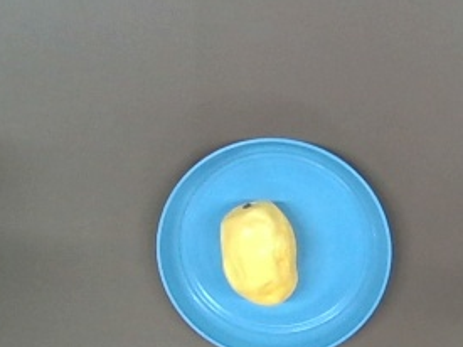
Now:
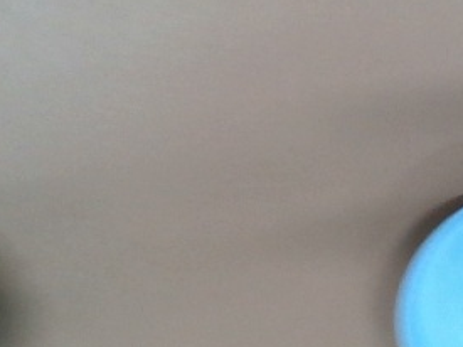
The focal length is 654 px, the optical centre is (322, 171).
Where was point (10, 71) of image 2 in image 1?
out of view
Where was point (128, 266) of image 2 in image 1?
out of view
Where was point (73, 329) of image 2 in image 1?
out of view
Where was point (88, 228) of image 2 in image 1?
out of view
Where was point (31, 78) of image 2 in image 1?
out of view
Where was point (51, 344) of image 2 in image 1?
out of view
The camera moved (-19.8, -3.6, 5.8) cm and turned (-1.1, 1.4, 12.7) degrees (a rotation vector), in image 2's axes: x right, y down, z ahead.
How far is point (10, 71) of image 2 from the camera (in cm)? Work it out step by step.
Match in image 1: out of view, so can't triangulate
Depth by eye: about 45.3 cm
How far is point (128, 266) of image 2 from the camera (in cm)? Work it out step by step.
Match in image 1: out of view, so can't triangulate
Depth by eye: about 49.2 cm
